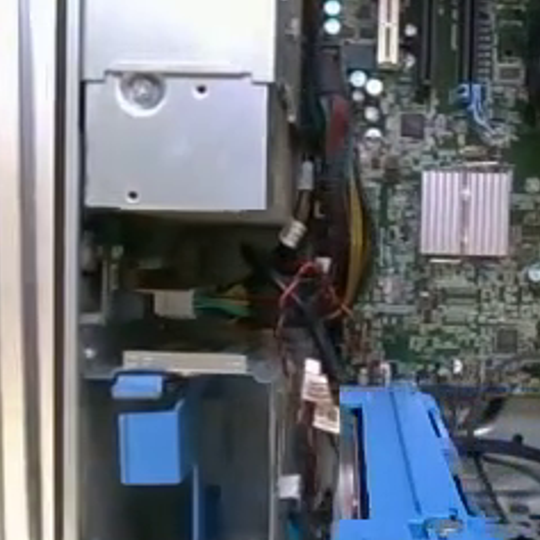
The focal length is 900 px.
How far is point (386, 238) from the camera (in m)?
0.456
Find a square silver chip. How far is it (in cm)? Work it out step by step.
Position in the image: (463, 203)
Edges: (422, 213), (509, 213)
Apparent span = 509 − 422 = 87 px
True span ≈ 4.3 cm
Depth = focal length × true span / apparent span = 900 × 4.3 / 87 = 44.5 cm
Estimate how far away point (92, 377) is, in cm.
32.6
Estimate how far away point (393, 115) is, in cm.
45.1
